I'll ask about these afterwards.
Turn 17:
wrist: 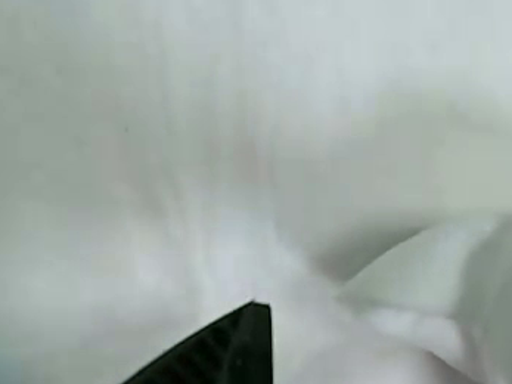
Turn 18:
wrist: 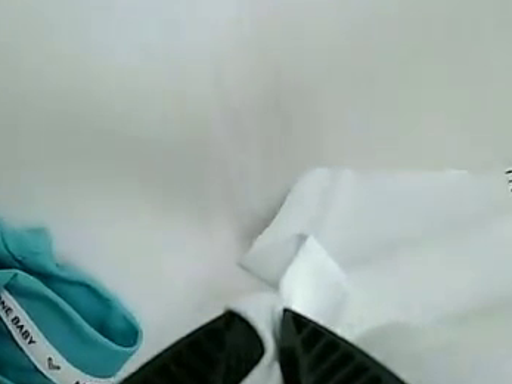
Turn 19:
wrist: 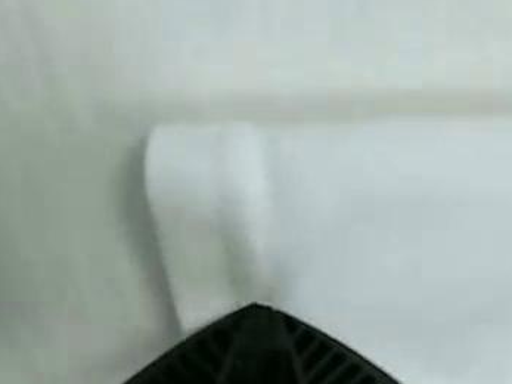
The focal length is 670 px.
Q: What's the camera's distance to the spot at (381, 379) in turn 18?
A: 10.6 cm.
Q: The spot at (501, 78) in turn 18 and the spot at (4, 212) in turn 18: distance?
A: The distance is about 18.8 cm.
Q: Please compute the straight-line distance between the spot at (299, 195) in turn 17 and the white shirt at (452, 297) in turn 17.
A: I get 3.8 cm.
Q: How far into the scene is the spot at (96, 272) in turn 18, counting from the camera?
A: Roughly 25.8 cm.
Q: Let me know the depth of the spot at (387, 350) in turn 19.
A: About 12.1 cm from the camera.
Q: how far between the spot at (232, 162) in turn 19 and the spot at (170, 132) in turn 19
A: Roughly 1.1 cm in a straight line.
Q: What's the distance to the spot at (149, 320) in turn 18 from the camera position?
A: Roughly 25.7 cm.
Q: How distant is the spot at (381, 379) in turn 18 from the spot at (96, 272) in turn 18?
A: About 17.2 cm.
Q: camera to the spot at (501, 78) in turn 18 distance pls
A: The camera is 23.3 cm from the spot at (501, 78) in turn 18.
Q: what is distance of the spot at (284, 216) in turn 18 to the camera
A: Around 24.1 cm.
